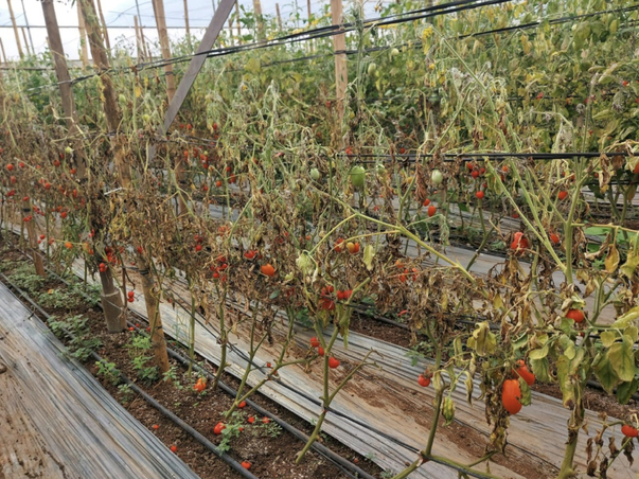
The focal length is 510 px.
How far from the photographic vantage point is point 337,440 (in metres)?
1.93

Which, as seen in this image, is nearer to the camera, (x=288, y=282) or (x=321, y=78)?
(x=288, y=282)

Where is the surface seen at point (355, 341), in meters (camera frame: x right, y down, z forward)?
(0.18, 0.51, 2.55)

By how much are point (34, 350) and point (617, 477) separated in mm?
2669

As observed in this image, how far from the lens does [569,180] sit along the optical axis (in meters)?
1.64

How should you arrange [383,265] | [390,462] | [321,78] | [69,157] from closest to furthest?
[383,265] → [390,462] → [69,157] → [321,78]

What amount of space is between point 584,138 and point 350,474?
4.29 ft

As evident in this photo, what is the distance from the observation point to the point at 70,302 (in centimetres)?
313

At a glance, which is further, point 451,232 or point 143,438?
point 451,232

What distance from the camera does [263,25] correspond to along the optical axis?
533 cm

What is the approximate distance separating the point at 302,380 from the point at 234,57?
3664mm

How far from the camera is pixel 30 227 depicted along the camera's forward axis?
3559mm

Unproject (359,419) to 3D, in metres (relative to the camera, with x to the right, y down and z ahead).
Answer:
(0.16, 0.71, 2.02)

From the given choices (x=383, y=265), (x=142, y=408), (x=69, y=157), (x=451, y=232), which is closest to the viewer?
(x=383, y=265)

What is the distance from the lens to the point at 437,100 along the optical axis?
2.81 m

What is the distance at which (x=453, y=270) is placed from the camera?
59.7 inches

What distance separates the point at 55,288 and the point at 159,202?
180 cm

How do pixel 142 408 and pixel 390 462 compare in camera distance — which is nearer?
pixel 390 462

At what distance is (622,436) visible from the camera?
71.7 inches

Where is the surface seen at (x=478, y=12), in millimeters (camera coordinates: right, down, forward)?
(1096, -1568, 3530)

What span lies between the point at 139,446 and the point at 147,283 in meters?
0.68

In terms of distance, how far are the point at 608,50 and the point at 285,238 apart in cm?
165

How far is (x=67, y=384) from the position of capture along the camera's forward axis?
2358mm
